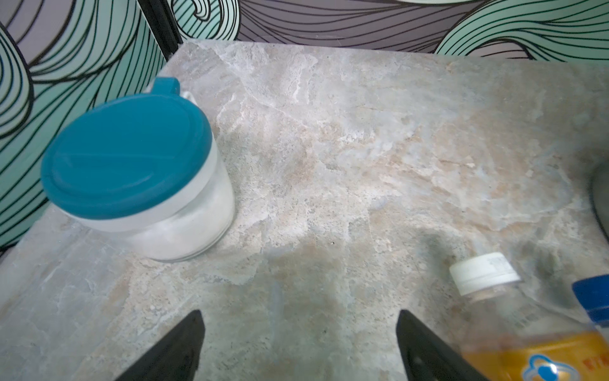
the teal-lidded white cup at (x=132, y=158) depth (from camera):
0.112 meters
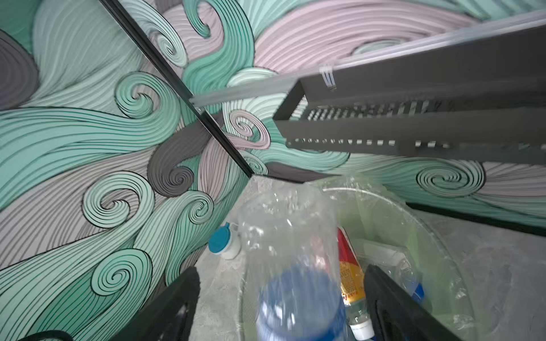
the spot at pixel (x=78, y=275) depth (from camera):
0.526 meters
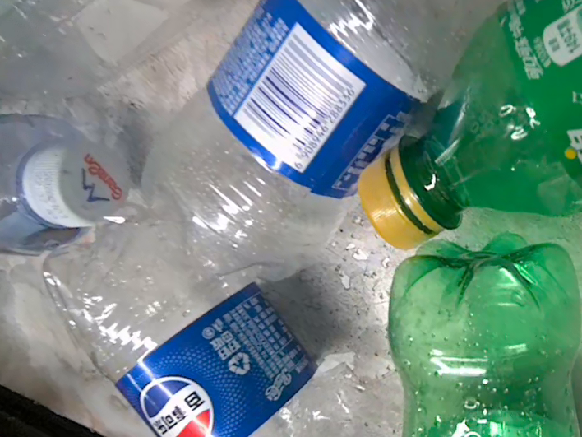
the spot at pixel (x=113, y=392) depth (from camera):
0.325 meters
